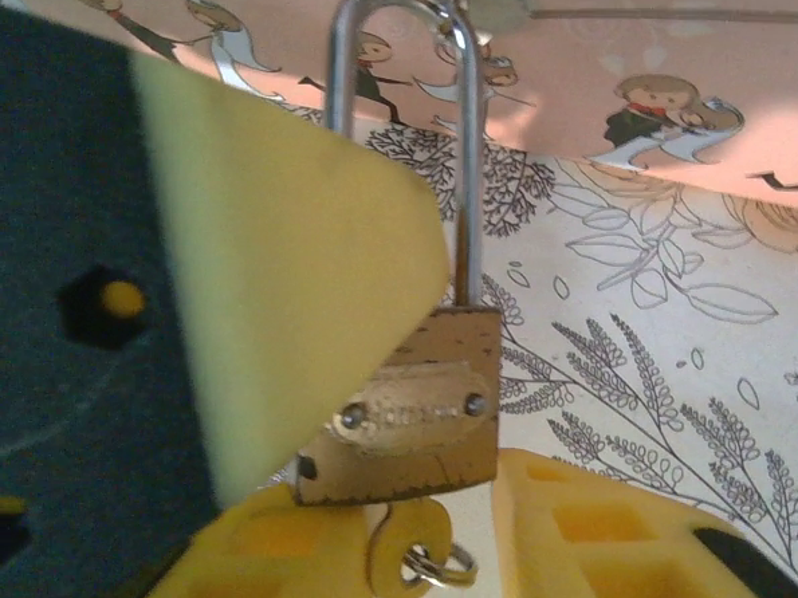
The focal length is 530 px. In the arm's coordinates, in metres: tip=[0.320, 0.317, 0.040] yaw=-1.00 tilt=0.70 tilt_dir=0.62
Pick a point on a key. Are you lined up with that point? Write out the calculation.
Key: pixel (411, 553)
Spot straight below the gripper: (439, 476)
Error right in the picture ≈ -0.004 m
Error up in the picture ≈ -0.012 m
Picture right, in the arm's axes = (cos(yaw), sin(yaw)) = (cos(-1.00), sin(-1.00)) = (0.540, -0.841)
Picture up, in the arm's axes = (-sin(yaw), cos(yaw)) = (0.841, 0.540)
Move = error right * picture right + error up * picture up = -0.004 * (0.540, -0.841) + (-0.012) * (0.841, 0.540) = (-0.012, -0.003) m
Goal = tip + move = (0.320, 0.317) + (-0.012, -0.003) = (0.308, 0.314) m
Distance to move = sqrt((-0.012)^2 + (-0.003)^2) = 0.012 m
Lined up (within 0.02 m)? 0.012 < 0.02, so yes
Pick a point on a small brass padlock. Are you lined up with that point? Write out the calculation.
Small brass padlock: pixel (419, 412)
Spot straight below the gripper: (439, 476)
Error right in the picture ≈ -0.001 m
Error up in the picture ≈ 0.011 m
Picture right, in the arm's axes = (cos(yaw), sin(yaw)) = (cos(-1.00), sin(-1.00)) = (0.540, -0.841)
Picture up, in the arm's axes = (-sin(yaw), cos(yaw)) = (0.841, 0.540)
Move = error right * picture right + error up * picture up = -0.001 * (0.540, -0.841) + 0.011 * (0.841, 0.540) = (0.009, 0.007) m
Goal = tip + move = (0.320, 0.317) + (0.009, 0.007) = (0.329, 0.324) m
Distance to move = sqrt(0.009^2 + 0.007^2) = 0.011 m
Lined up (within 0.02 m)? 0.011 < 0.02, so yes
